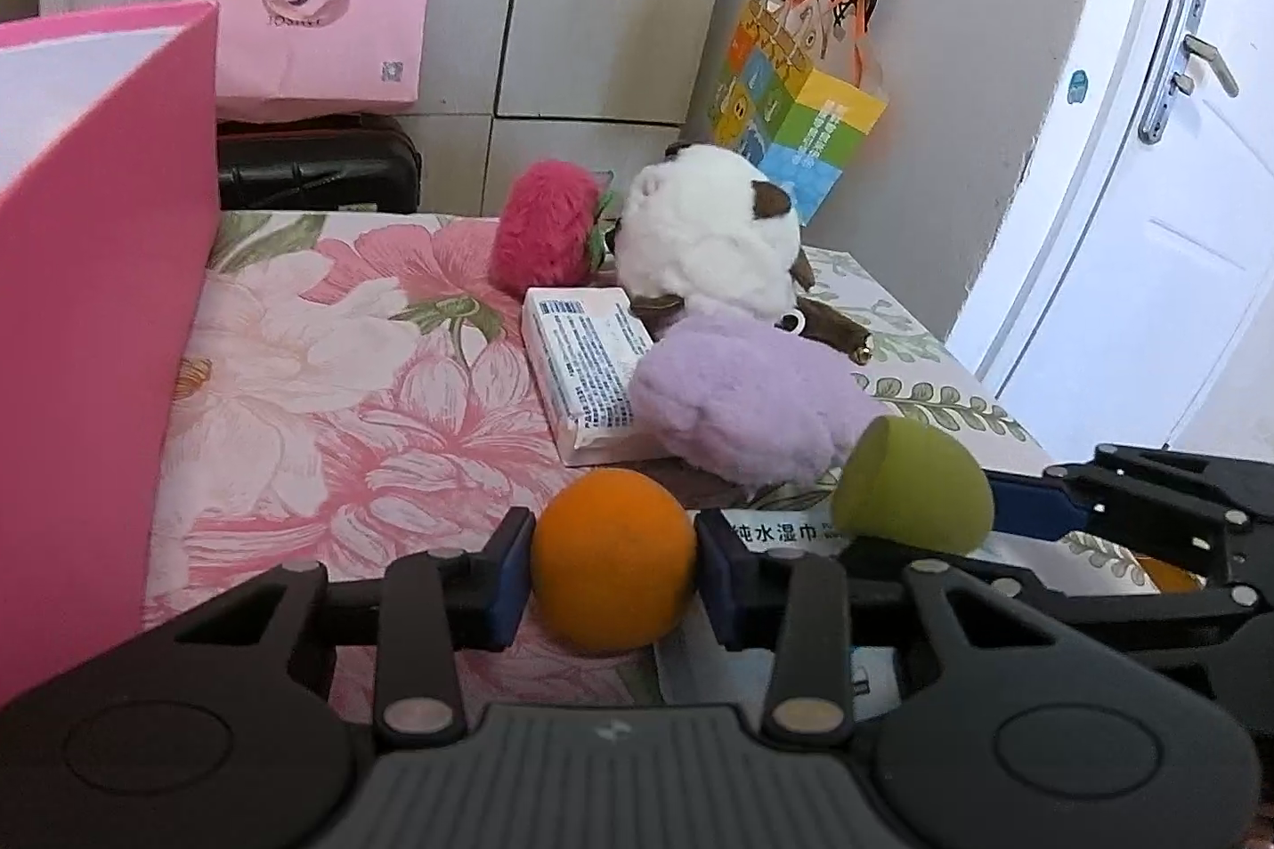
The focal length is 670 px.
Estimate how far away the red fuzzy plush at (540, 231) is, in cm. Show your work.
Actual size ≈ 4.8 cm
Opposite edges: (496, 231), (614, 231)
Size in the image = 614 − 496 = 118 px
Distance = focal length × actual size ÷ size in the image = 670 × 4.8 ÷ 118 = 27.3 cm
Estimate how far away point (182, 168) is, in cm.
19.1
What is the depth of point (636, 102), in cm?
104.3
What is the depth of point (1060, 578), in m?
0.207
